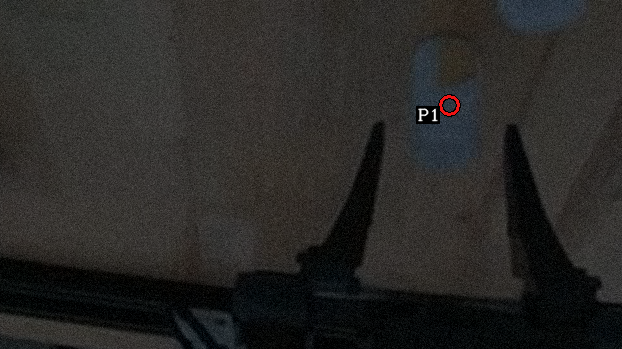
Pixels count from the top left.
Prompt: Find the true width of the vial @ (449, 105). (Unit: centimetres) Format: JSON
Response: {"result_cm": 3.3}

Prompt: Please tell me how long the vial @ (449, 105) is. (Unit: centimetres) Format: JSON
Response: {"result_cm": 6.5}

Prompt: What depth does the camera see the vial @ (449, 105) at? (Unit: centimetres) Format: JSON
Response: {"result_cm": 38.3}

